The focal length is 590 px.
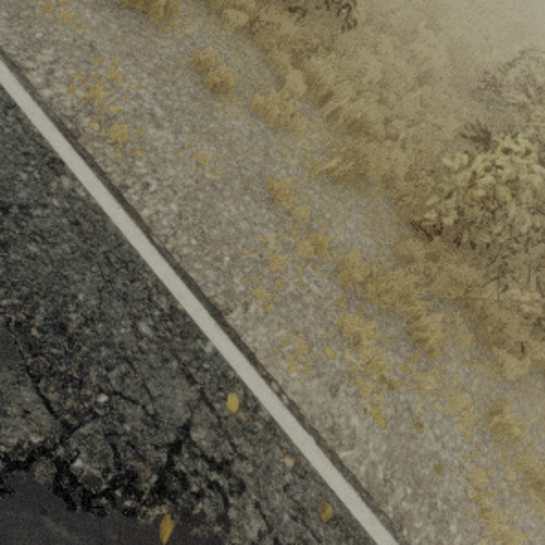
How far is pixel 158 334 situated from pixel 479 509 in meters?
3.62

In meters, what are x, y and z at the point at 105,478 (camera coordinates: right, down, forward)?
(-1.09, 1.29, 4.14)

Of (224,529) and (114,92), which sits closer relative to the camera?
(224,529)

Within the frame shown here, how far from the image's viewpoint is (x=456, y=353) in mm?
6896

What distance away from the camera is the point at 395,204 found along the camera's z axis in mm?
7750

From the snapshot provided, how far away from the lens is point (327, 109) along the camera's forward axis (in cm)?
775

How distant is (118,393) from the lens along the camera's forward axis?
14.5 ft

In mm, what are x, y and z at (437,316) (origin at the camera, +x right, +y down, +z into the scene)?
(1856, 443, 6727)

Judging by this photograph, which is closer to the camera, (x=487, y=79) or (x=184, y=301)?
(x=184, y=301)

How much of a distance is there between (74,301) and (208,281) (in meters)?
1.31

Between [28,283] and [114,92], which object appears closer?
[28,283]

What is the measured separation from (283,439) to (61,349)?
6.28 feet

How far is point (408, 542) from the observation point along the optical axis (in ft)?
17.7

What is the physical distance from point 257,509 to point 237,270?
2071mm

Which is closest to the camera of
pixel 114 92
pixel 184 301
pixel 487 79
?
pixel 184 301

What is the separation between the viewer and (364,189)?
7.45 metres

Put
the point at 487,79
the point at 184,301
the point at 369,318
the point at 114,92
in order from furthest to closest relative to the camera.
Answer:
the point at 487,79 → the point at 369,318 → the point at 114,92 → the point at 184,301

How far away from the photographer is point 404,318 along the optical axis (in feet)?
22.1

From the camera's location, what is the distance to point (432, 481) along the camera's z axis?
592 centimetres

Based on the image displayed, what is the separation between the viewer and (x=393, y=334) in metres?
6.52

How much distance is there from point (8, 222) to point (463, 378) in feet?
16.3

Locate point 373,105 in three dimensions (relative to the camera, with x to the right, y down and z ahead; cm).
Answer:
(142, -236, 793)

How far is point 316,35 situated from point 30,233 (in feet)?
18.6
